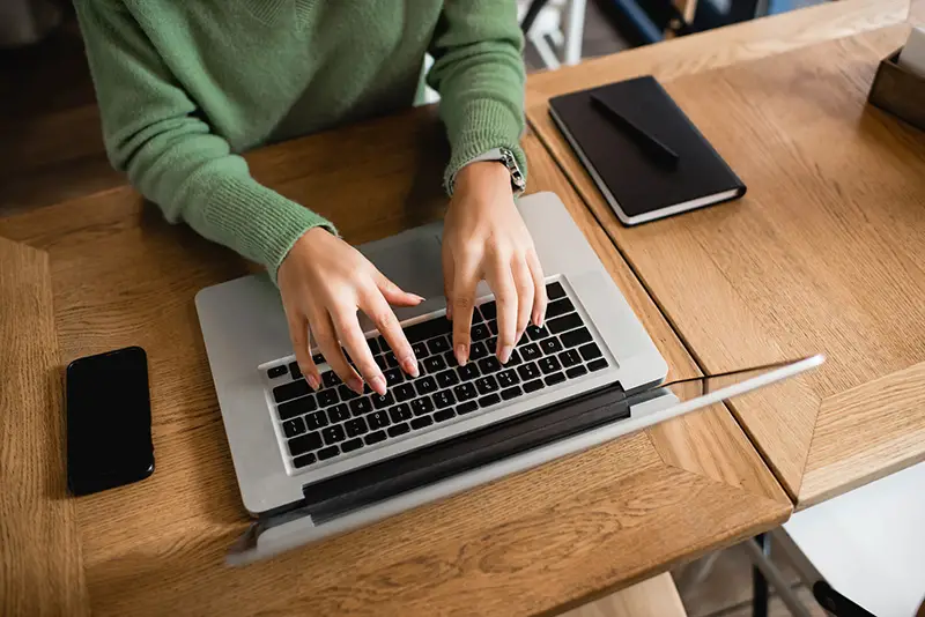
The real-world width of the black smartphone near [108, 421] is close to 0.065 m.
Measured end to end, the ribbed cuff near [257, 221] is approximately 0.107 m.
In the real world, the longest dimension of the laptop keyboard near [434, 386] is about 0.250 m.
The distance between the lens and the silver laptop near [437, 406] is 0.837 m.
